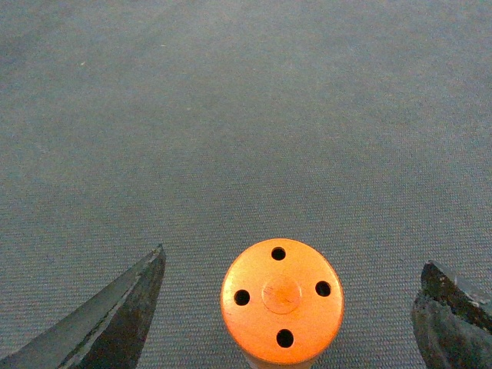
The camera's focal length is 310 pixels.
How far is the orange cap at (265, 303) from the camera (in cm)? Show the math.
Physical span ≈ 4.2 cm
Opposite edges: (221, 304), (343, 302)
Span in pixels = √((343 - 221)² + (304 - 302)²) = 122 px
Depth = focal length · physical span / span in pixels = 310 · 4.2 / 122 = 10.7 cm
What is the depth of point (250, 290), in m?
0.11
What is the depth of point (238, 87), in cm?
33.8
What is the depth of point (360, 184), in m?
0.24
